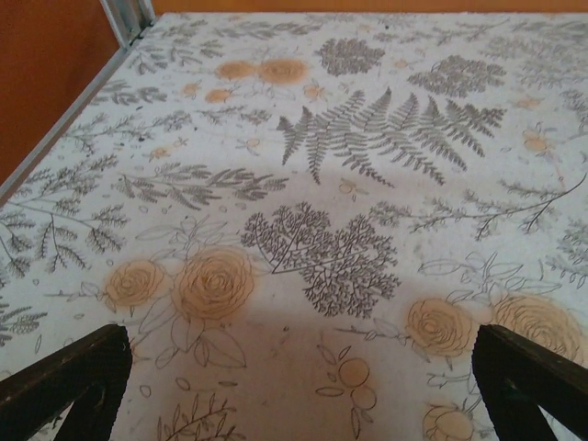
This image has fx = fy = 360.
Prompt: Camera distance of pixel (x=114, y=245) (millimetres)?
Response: ~196 mm

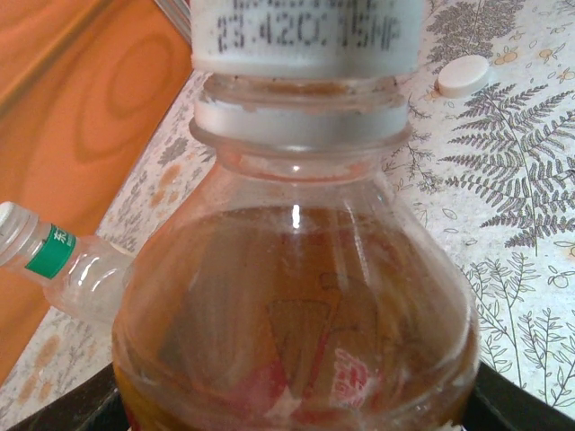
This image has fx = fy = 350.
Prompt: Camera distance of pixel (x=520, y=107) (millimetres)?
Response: ~252 mm

